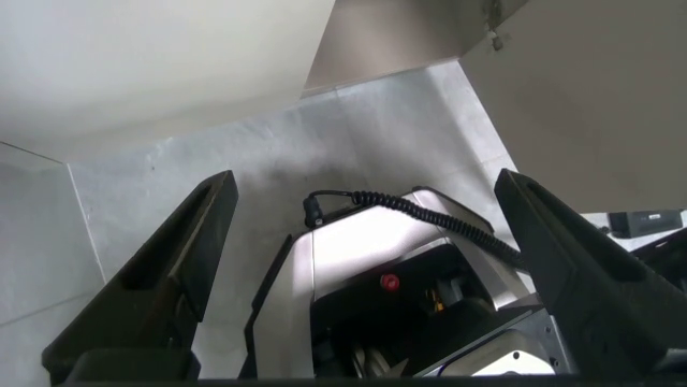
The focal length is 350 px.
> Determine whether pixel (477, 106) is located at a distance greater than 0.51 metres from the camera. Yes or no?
yes
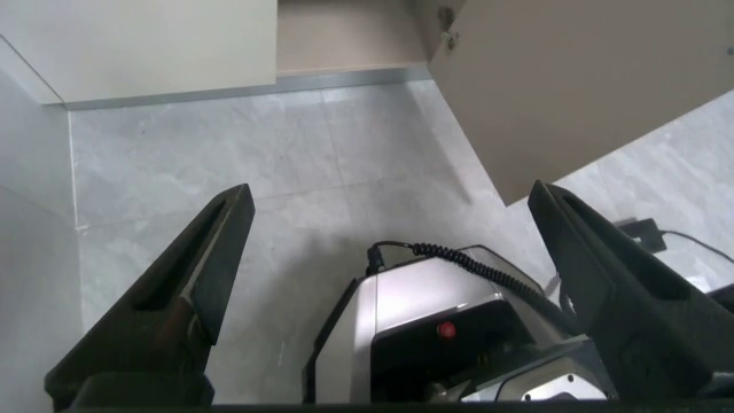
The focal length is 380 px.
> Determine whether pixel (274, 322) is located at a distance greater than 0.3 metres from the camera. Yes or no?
yes
